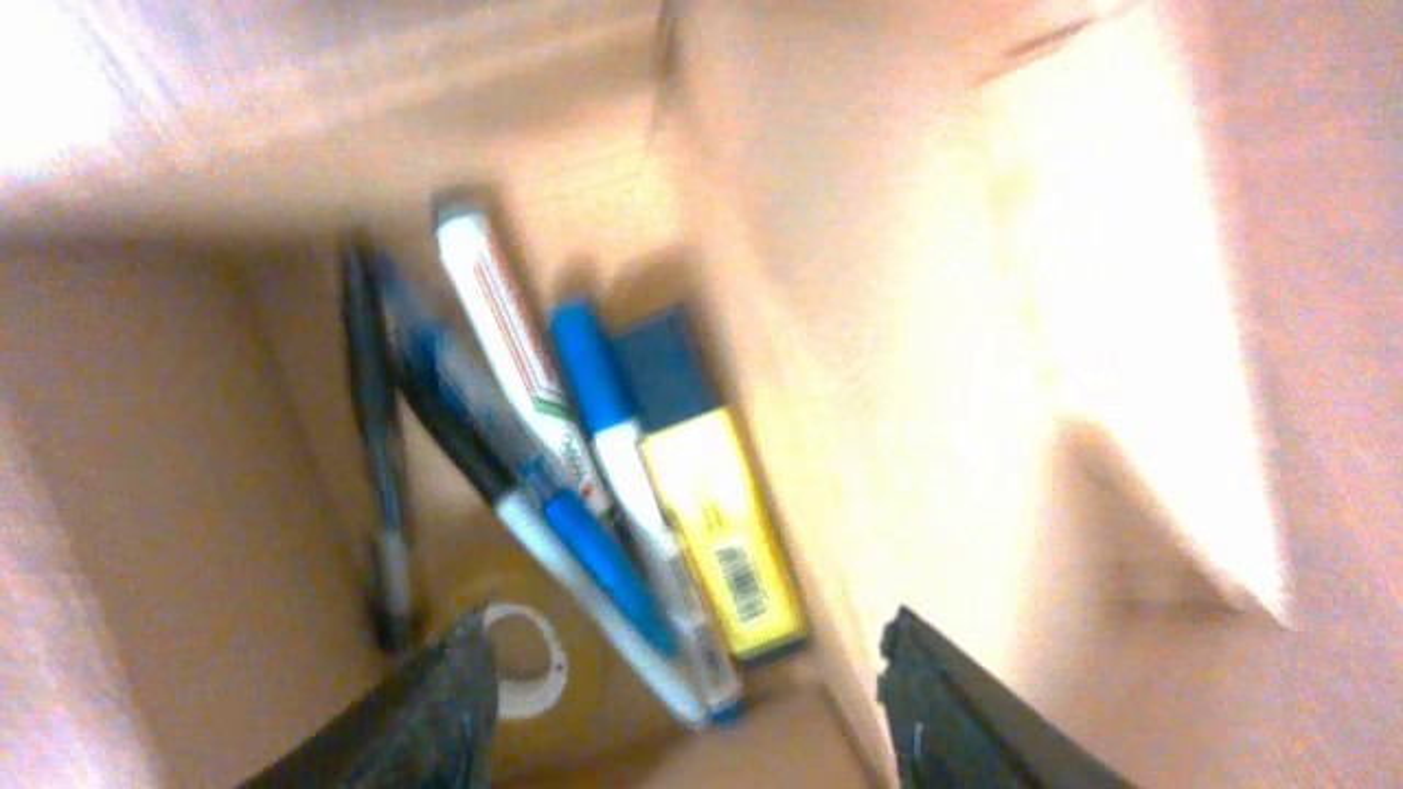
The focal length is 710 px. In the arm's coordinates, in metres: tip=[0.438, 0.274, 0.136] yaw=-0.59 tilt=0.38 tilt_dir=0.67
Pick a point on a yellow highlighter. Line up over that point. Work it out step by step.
Yellow highlighter: pixel (698, 470)
Going straight down, the gripper lands at: (650, 482)
Gap right in the picture: about 0.014 m
Gap up in the picture: about 0.003 m
Picture right, in the arm's axes = (cos(yaw), sin(yaw)) = (cos(-0.59), sin(-0.59)) = (0.831, -0.556)
Picture up, in the arm's axes = (-sin(yaw), cos(yaw)) = (0.556, 0.831)
Move = gap right * picture right + gap up * picture up = 0.014 * (0.831, -0.556) + 0.003 * (0.556, 0.831) = (0.013, -0.005) m
Target = tip + move = (0.438, 0.274) + (0.013, -0.005) = (0.451, 0.269) m
Distance to move = sqrt(0.013^2 + (-0.005)^2) = 0.014 m
Lined up already (within 0.02 m)? 0.014 < 0.02, so yes
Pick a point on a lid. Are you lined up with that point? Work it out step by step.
Lid: pixel (654, 347)
Going straight down, the gripper lands at: (650, 482)
Gap right in the picture: about 0.001 m
Gap up in the picture: about 0.039 m
Picture right, in the arm's axes = (cos(yaw), sin(yaw)) = (cos(-0.59), sin(-0.59)) = (0.831, -0.556)
Picture up, in the arm's axes = (-sin(yaw), cos(yaw)) = (0.556, 0.831)
Move = gap right * picture right + gap up * picture up = 0.001 * (0.831, -0.556) + 0.039 * (0.556, 0.831) = (0.023, 0.032) m
Target = tip + move = (0.438, 0.274) + (0.023, 0.032) = (0.461, 0.306) m
Distance to move = sqrt(0.023^2 + 0.032^2) = 0.039 m
Lined up (within 0.02 m)? 0.039 >= 0.02, so no
